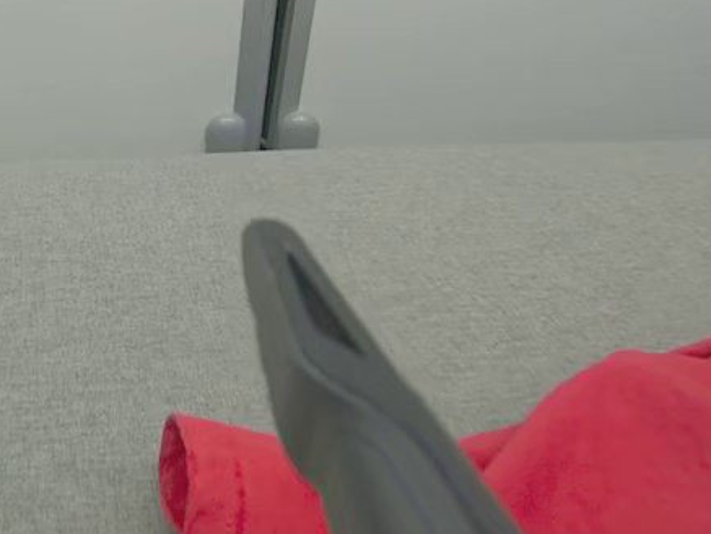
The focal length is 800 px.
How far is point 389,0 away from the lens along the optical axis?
29.30 inches

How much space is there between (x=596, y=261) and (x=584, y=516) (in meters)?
0.176

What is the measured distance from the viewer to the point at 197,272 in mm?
350

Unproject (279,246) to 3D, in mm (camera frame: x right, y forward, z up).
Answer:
(-9, 101, 3)

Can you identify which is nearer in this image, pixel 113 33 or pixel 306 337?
pixel 306 337

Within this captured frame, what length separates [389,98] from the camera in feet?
2.656

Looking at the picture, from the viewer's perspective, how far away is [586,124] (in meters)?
0.887

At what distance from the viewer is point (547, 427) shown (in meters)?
0.264

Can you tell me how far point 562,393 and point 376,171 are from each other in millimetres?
204

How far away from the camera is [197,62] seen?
28.30 inches

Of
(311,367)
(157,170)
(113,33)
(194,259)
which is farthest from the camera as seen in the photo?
(113,33)

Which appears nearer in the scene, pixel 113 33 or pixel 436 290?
pixel 436 290

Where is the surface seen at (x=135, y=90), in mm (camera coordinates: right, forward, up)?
(-199, 716, 164)

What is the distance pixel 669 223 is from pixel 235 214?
0.687 ft

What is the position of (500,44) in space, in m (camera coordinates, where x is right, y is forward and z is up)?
(0.132, 0.804, 0.211)

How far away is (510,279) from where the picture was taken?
1.244 ft

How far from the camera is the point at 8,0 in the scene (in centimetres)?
63.1

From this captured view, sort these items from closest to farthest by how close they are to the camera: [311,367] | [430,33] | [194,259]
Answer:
1. [311,367]
2. [194,259]
3. [430,33]

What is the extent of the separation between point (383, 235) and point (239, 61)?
15.65 inches

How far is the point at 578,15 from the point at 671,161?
13.60 inches

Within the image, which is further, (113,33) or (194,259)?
(113,33)

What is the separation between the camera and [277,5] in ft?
2.354

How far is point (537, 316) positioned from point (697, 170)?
0.635 feet
